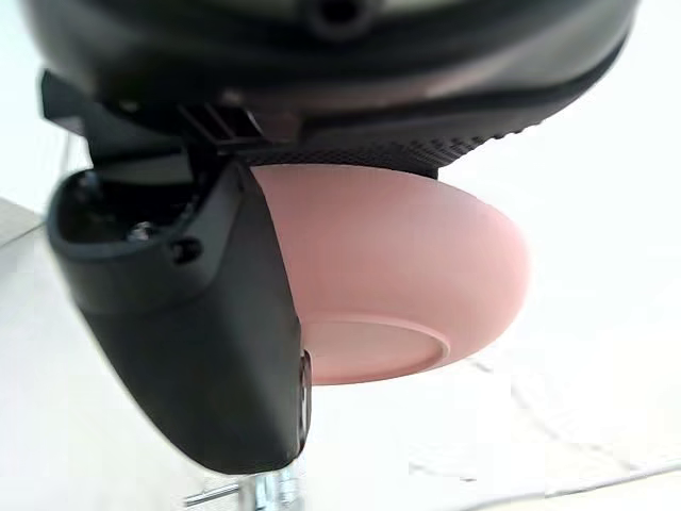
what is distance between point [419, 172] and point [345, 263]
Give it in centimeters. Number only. 3.3
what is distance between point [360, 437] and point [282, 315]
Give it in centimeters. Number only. 40.8
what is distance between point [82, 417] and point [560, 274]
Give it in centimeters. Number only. 80.3
